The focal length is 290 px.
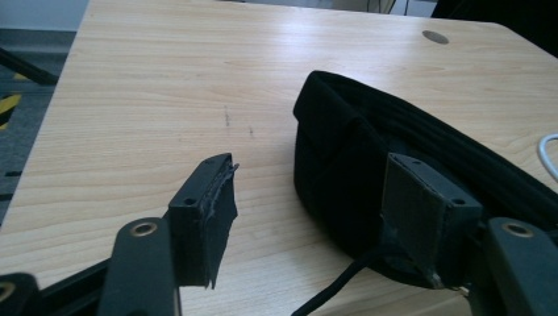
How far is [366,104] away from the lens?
0.814 ft

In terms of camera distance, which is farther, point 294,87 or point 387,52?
point 387,52

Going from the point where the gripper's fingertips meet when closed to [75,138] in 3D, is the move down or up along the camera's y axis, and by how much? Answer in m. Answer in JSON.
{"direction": "up", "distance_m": 0.023}

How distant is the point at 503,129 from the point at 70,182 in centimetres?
44.4

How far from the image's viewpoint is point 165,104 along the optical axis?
268mm

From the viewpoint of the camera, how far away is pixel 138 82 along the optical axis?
283 mm

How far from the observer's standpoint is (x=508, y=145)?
1.056 feet

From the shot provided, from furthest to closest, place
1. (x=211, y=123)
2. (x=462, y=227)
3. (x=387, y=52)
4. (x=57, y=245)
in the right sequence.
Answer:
1. (x=387, y=52)
2. (x=211, y=123)
3. (x=57, y=245)
4. (x=462, y=227)

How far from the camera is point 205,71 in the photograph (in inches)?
12.37

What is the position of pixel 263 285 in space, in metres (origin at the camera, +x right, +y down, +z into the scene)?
(-0.010, 0.078, 0.176)

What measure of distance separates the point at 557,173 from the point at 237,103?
0.342 meters

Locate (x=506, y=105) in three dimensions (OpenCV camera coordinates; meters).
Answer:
(0.306, -0.071, 0.383)

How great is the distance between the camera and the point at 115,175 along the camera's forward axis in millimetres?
208

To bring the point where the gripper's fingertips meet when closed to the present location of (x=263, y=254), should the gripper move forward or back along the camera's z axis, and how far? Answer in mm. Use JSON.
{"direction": "forward", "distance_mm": 75}

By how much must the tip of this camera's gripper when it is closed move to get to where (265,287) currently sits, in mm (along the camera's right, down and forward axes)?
(-18, 72, 62)

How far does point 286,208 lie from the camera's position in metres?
0.215

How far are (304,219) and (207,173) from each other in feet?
0.456

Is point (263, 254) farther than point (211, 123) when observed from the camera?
No

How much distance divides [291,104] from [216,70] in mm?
95

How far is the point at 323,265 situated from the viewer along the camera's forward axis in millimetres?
191

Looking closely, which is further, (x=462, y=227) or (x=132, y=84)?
(x=132, y=84)

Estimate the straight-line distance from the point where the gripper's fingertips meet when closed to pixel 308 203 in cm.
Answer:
9.4

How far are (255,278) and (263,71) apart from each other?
0.774ft

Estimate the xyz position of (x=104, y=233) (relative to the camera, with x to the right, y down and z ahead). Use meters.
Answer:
(-0.111, 0.048, 0.180)

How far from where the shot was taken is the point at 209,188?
0.257 ft

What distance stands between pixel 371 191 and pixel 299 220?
7.3 centimetres

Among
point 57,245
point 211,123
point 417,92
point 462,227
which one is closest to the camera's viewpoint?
point 462,227
